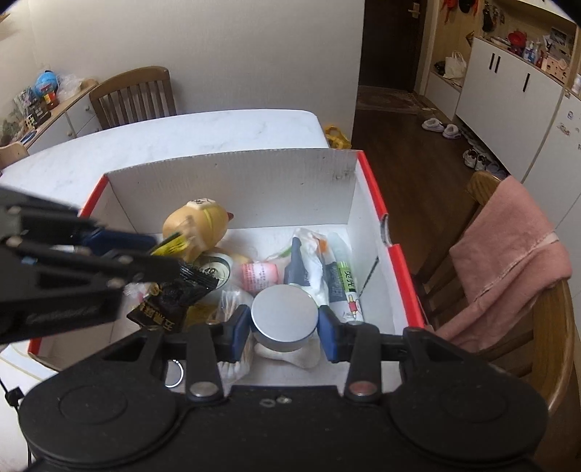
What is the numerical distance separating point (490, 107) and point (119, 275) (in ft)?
7.71

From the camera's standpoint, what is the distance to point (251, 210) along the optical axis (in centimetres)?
31.0

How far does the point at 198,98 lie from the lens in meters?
1.12

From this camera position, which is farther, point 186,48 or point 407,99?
point 407,99

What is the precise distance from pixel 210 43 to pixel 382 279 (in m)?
1.24

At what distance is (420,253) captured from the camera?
122.1cm

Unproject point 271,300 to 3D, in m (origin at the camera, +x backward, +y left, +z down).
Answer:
(-0.142, 0.007, 0.028)

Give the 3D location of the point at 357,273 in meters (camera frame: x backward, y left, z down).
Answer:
(-0.278, -0.076, 0.027)

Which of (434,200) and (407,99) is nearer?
(434,200)

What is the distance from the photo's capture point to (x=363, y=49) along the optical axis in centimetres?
211.0

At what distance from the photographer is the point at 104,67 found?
2.899 ft

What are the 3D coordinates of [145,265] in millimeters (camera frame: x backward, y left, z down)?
(-131, 74, 9)

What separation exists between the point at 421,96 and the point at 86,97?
302.3cm

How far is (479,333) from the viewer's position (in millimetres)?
382

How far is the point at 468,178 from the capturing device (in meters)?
1.60

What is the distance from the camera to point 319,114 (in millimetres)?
1248

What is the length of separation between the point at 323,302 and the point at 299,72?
1.21m

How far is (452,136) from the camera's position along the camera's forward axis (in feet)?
6.24

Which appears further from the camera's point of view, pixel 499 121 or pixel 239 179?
pixel 499 121

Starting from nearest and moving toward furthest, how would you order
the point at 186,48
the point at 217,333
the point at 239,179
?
the point at 217,333 → the point at 239,179 → the point at 186,48

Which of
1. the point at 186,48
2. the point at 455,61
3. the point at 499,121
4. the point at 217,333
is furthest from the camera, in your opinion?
the point at 455,61

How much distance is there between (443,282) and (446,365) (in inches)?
23.76

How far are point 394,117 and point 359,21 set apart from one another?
4.785 ft
